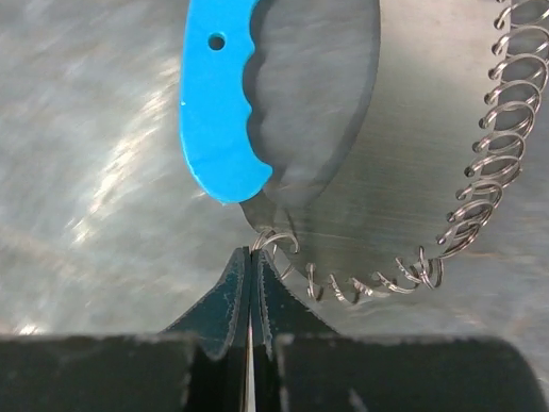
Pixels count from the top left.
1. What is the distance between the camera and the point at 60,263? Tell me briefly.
It's roughly 7.2 in from the lens.
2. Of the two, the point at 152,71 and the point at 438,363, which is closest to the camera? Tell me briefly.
The point at 438,363, by the look of it.
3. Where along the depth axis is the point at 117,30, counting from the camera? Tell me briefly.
Estimated at 6.5 in.
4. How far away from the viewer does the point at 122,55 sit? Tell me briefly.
Roughly 6.6 in.
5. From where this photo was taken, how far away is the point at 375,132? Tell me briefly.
Roughly 6.8 in.
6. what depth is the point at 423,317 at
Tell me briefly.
Its depth is about 7.4 in.
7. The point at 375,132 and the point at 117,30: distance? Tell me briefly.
That's roughly 4.4 in.
